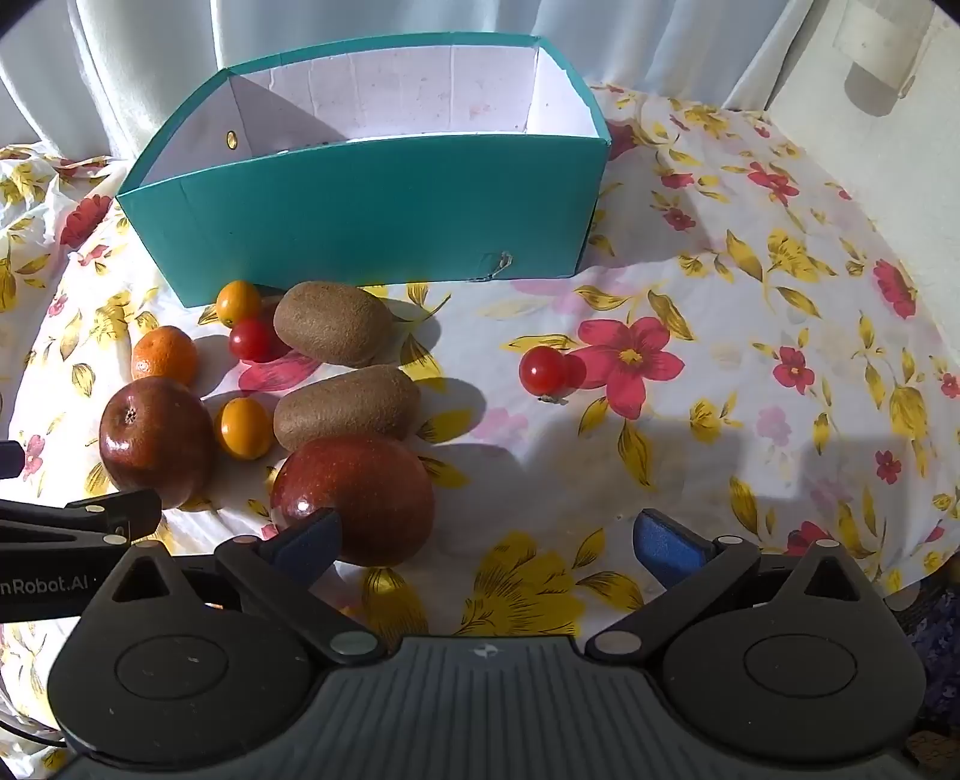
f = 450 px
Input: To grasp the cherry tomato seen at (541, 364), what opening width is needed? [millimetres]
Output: Best guess: 25 mm.
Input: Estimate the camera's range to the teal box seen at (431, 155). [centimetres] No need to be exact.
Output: I'd estimate 19 cm.
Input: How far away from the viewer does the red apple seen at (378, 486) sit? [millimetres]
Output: I'd estimate 163 mm.
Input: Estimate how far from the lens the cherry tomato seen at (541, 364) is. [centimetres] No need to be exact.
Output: 23 cm.
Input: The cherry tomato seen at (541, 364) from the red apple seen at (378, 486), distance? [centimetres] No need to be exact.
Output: Somewhere around 11 cm.
